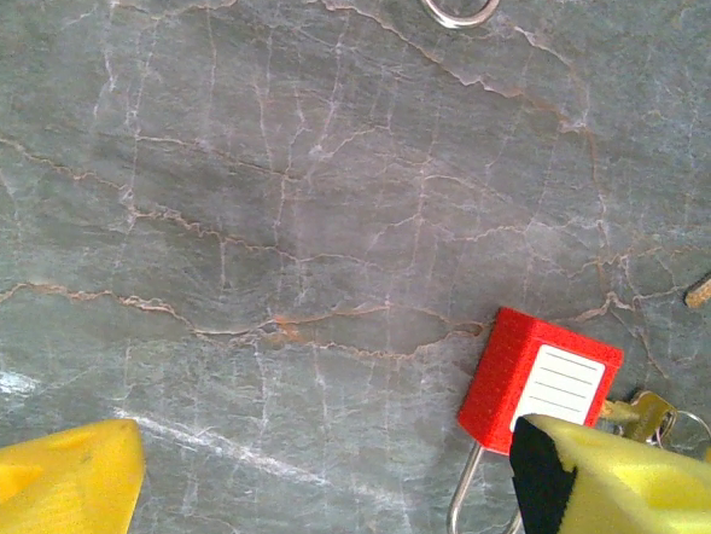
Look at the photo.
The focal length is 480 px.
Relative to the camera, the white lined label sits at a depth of 15.3 centimeters.
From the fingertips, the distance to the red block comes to 8.9 centimeters.
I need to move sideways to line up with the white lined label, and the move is 7.7 centimeters to the right.
